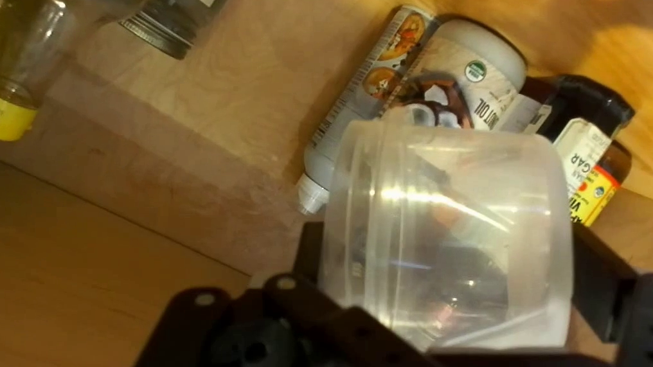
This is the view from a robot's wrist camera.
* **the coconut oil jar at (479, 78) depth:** 0.314 m.
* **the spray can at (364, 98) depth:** 0.379 m.
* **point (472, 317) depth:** 0.137 m.
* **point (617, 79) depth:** 0.267 m.
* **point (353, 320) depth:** 0.095 m.
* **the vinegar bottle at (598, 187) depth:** 0.359 m.
